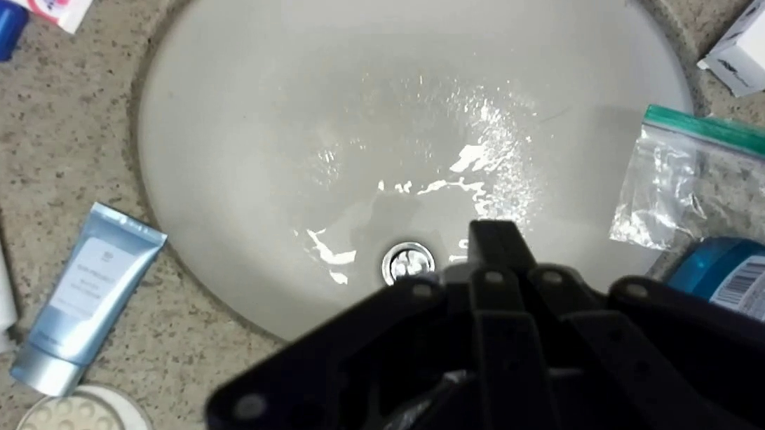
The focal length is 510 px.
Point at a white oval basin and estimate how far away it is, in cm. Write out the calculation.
Pixel: (401, 88)
Opposite edges: (141, 163), (683, 77)
Size in pixels = √((683 − 141)² + (163 − 77)²) = 549 px
Physical size ≈ 40.8 cm
Distance from the camera = focal length × physical size / size in pixels = 510 × 40.8 / 549 = 37.9 cm
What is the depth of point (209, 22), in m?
0.370
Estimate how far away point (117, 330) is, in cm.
35.0
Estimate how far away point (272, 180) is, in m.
0.371
